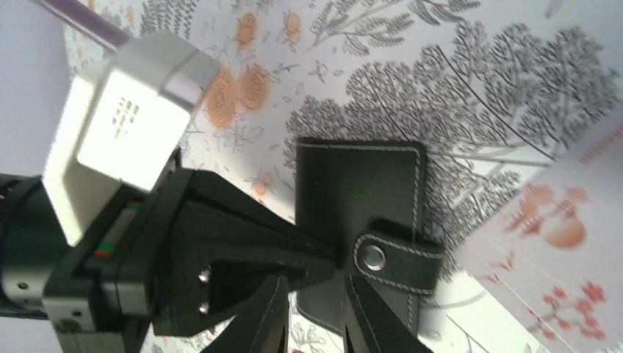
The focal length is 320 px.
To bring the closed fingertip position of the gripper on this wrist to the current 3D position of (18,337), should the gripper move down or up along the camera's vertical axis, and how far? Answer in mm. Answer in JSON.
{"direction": "down", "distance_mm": 265}

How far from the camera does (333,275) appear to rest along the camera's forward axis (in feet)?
0.532

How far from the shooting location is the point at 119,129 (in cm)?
9.2

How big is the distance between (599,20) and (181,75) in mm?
129

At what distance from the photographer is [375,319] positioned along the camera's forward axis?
0.212 ft

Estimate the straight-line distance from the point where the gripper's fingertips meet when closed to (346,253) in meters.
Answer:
0.065

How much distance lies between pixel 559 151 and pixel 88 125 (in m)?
0.153

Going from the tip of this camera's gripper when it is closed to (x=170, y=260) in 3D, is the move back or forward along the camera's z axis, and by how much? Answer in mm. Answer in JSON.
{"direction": "forward", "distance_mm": 26}

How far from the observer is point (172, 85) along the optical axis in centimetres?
8.8

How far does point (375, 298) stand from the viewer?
7.4cm

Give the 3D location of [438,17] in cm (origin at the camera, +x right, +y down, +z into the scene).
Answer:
(5.2, -6.7, 13.0)

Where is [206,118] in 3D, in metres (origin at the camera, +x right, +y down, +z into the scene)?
(-0.088, -0.051, 0.260)

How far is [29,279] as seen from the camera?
119 millimetres

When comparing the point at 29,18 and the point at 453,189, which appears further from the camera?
the point at 29,18

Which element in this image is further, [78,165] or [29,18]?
[29,18]

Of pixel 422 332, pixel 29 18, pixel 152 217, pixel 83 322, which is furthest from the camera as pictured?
pixel 29 18

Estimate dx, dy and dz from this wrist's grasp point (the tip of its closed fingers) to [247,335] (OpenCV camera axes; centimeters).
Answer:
(-1.4, -0.4, -3.6)

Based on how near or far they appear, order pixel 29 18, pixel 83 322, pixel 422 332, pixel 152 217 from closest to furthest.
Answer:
pixel 83 322 → pixel 152 217 → pixel 422 332 → pixel 29 18

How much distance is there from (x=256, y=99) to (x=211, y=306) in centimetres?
13.2

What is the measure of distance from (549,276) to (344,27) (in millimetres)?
141

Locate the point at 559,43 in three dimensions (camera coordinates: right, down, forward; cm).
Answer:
(8.3, -4.6, 10.5)

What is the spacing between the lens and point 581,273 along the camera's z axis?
0.108m

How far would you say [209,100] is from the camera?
0.255 m

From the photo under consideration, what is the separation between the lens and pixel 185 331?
0.145 m

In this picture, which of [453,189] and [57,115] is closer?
[453,189]

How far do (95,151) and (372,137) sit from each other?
115mm

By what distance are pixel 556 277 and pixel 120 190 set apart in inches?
6.84
